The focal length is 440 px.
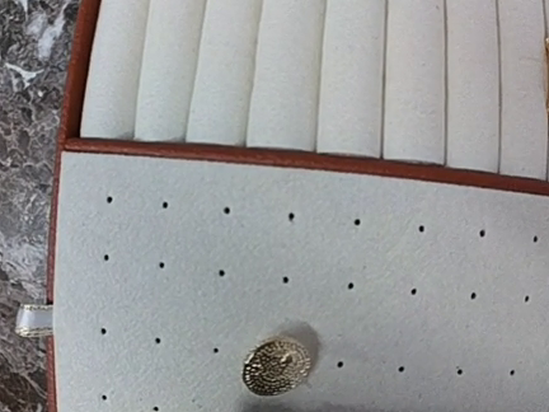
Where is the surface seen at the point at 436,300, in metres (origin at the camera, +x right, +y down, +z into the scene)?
(0.037, 0.021, 0.092)

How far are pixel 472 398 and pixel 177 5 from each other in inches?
4.78

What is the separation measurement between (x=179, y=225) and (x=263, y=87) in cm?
3.7

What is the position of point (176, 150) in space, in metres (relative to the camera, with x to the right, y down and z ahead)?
(-0.023, -0.013, 0.099)

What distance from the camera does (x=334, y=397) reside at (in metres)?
0.094

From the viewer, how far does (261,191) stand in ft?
0.315

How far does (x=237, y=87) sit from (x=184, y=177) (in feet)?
0.080

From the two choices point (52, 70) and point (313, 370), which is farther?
point (52, 70)

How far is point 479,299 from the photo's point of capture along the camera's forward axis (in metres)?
0.091

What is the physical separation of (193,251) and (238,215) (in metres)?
0.013

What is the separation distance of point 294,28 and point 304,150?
30 mm

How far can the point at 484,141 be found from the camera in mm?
93

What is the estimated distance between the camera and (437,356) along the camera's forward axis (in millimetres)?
92

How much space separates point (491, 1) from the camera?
93 millimetres

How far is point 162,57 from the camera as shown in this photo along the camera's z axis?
0.101 m

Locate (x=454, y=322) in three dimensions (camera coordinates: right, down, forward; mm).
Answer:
(41, 26, 92)

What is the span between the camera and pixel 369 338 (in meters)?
0.093

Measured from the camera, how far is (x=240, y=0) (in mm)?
99

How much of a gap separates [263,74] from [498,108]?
57mm

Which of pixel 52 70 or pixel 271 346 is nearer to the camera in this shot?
pixel 271 346
